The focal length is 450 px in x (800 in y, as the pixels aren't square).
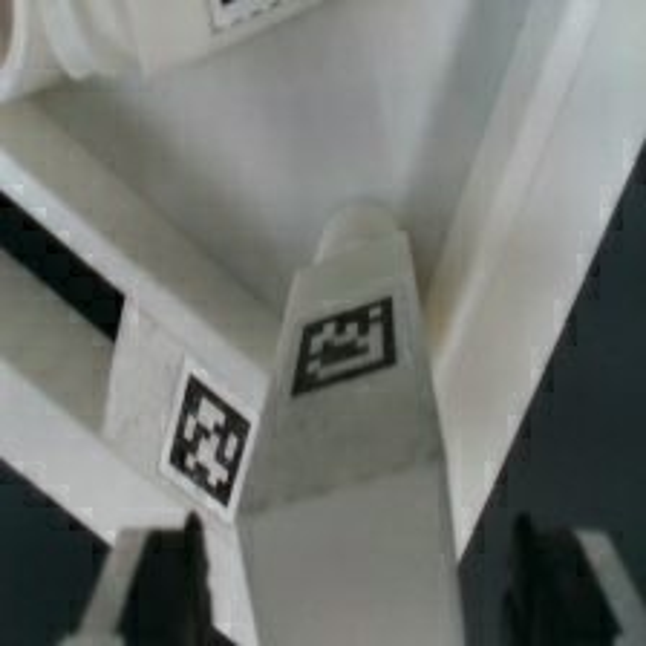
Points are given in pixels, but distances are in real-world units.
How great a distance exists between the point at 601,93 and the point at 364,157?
6.4cm

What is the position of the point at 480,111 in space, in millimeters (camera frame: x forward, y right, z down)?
(139, 46, -35)

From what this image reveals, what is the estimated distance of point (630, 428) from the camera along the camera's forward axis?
6.26 inches

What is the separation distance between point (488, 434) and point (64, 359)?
0.135 meters

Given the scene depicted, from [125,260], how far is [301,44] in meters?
0.063

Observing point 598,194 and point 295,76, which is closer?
point 598,194

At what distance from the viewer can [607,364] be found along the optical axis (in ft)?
0.508

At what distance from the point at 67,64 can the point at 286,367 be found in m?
0.083

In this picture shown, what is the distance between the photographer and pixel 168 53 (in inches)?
4.47

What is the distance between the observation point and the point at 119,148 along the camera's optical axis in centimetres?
14.9

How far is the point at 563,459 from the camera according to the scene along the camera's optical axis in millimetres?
163

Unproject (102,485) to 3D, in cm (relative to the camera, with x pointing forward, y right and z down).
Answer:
(14.6, -7.2, 3.0)

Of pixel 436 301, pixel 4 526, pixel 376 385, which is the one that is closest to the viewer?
pixel 376 385

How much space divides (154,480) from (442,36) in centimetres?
11.7

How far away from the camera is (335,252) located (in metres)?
0.137

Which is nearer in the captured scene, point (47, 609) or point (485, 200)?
point (485, 200)

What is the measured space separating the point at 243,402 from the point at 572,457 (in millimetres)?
116

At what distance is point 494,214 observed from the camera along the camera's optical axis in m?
0.118

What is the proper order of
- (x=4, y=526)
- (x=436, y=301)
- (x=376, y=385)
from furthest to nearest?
1. (x=4, y=526)
2. (x=436, y=301)
3. (x=376, y=385)

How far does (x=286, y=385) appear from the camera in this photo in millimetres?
87

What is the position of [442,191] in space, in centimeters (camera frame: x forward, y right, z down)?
(14.5, 3.7, -2.3)

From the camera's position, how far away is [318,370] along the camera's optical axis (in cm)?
8.7

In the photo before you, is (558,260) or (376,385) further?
(558,260)
